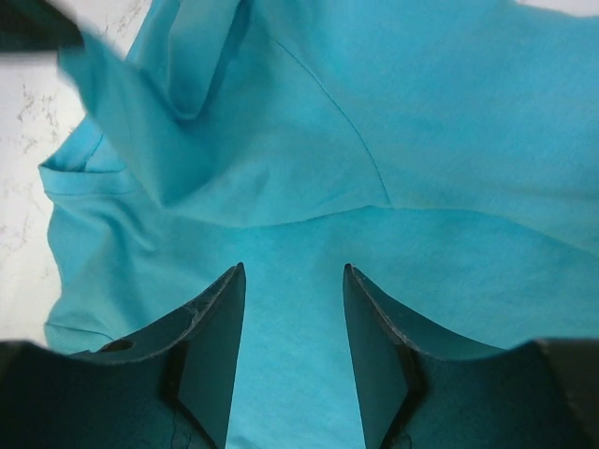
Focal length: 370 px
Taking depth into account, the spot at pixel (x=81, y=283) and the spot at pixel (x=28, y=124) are fourteen centimetres apart.
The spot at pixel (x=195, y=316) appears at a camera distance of nine centimetres.
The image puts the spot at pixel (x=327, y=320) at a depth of twenty centimetres.
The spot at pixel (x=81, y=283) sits twenty-six centimetres from the camera.
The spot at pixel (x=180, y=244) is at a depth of twenty-three centimetres.
